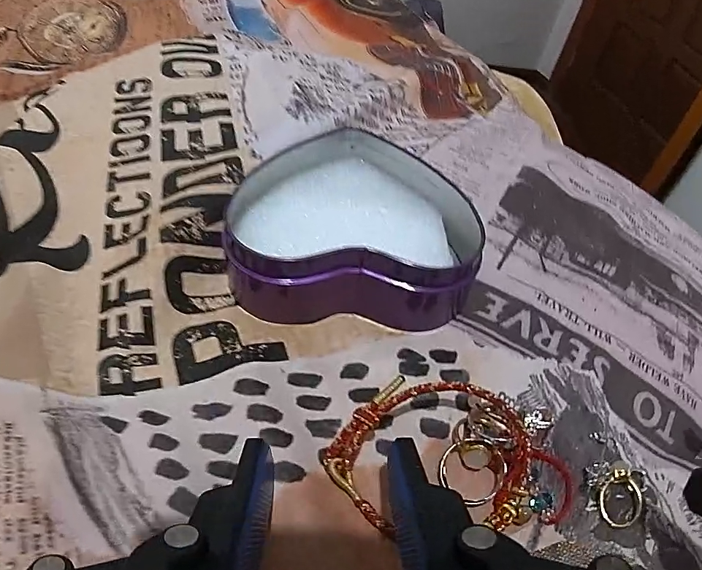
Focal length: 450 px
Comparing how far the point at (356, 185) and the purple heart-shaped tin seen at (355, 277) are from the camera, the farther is the point at (356, 185).
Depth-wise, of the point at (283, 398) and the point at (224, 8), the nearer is the point at (283, 398).
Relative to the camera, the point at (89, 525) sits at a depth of 8.9 centimetres.
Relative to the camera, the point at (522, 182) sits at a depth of 25.5 centimetres.
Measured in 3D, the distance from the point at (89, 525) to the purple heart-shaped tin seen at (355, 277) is 12.0 centimetres.
